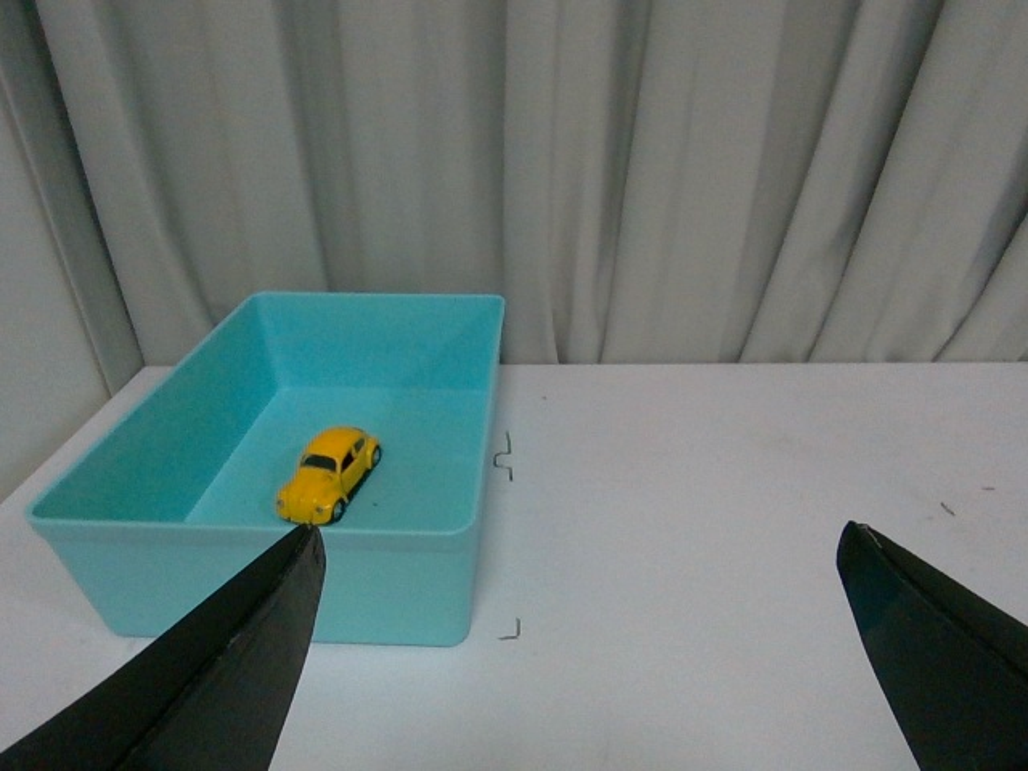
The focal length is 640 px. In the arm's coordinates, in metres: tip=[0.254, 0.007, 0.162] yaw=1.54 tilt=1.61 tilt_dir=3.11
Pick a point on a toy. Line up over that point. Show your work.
Toy: pixel (341, 456)
Spot straight below the gripper: below the picture
Offset right in the picture ≈ -0.129 m
Offset up in the picture ≈ 0.310 m
Picture right, in the arm's axes = (cos(yaw), sin(yaw)) = (cos(1.54), sin(1.54)) = (0.031, 1.000)
Picture up, in the arm's axes = (-sin(yaw), cos(yaw)) = (-1.000, 0.031)
Move = offset right × picture right + offset up × picture up = -0.129 × (0.031, 1.000) + 0.310 × (-1.000, 0.031) = (-0.314, -0.119) m
New position = tip + move = (0.254, 0.007) + (-0.314, -0.119) = (-0.060, -0.112) m
Length of the move = √((-0.314)² + (-0.119)²) = 0.336 m
Lined up to begin with (within 0.02 m)? 0.336 ≥ 0.02, so no
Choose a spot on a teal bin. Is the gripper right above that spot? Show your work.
Teal bin: pixel (163, 509)
Spot straight below the gripper: below the picture
Offset right in the picture ≈ -0.250 m
Offset up in the picture ≈ 0.279 m
Picture right, in the arm's axes = (cos(yaw), sin(yaw)) = (cos(1.54), sin(1.54)) = (0.031, 1.000)
Picture up, in the arm's axes = (-sin(yaw), cos(yaw)) = (-1.000, 0.031)
Move = offset right × picture right + offset up × picture up = -0.250 × (0.031, 1.000) + 0.279 × (-1.000, 0.031) = (-0.287, -0.241) m
New position = tip + move = (0.254, 0.007) + (-0.287, -0.241) = (-0.033, -0.234) m
Length of the move = √((-0.287)² + (-0.241)²) = 0.375 m
Lined up (within 0.02 m)? 0.375 ≥ 0.02, so no
